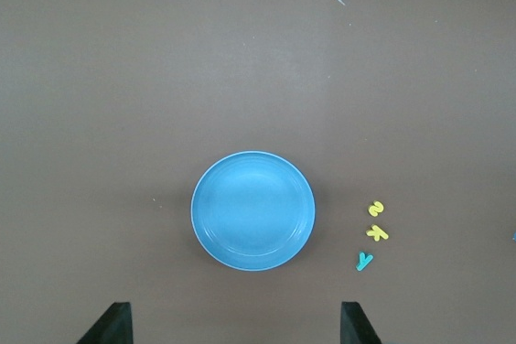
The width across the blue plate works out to 196 millimeters.
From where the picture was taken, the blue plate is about 585 millimeters away.
